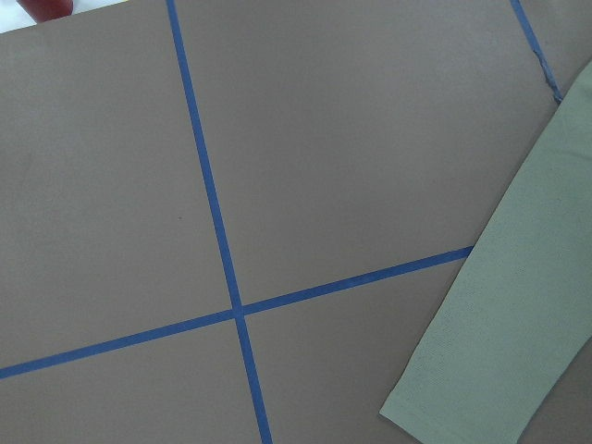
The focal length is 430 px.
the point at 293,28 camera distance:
20.2in
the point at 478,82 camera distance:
19.2in
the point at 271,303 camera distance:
17.5in
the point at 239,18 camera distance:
20.4in
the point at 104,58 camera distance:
20.1in
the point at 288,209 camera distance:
18.3in
